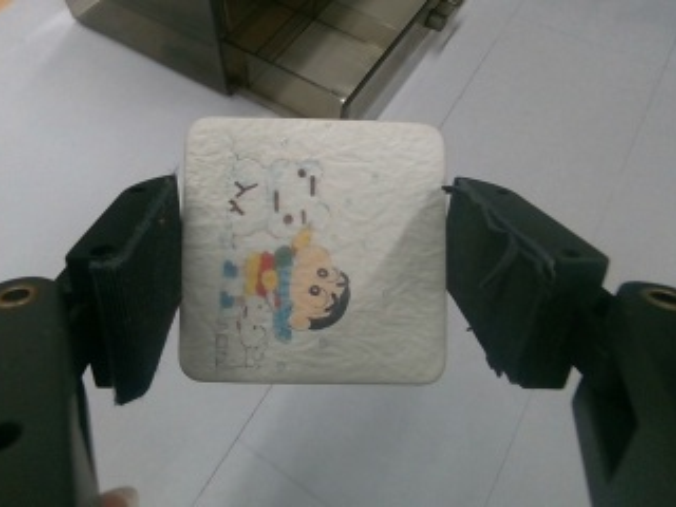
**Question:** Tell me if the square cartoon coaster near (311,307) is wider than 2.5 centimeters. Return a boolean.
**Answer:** true

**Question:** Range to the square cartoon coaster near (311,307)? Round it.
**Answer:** roughly 10 centimeters

